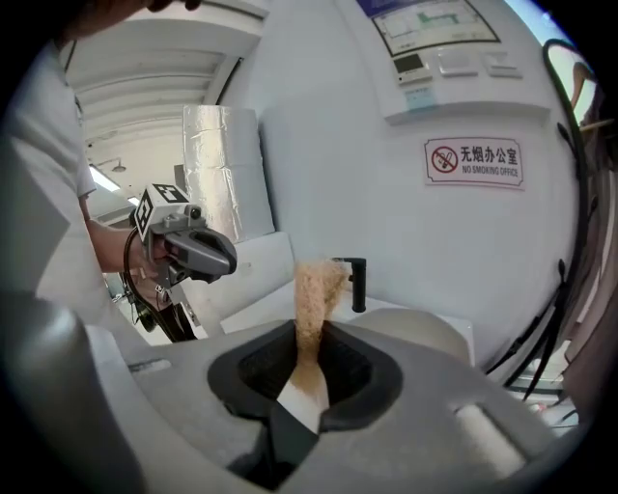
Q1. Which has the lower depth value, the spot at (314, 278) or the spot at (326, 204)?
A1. spot at (314, 278)

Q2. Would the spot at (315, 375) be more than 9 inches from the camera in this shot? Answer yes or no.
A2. no

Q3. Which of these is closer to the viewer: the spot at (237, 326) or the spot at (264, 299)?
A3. spot at (237, 326)

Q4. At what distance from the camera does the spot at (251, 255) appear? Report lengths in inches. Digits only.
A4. 23.8

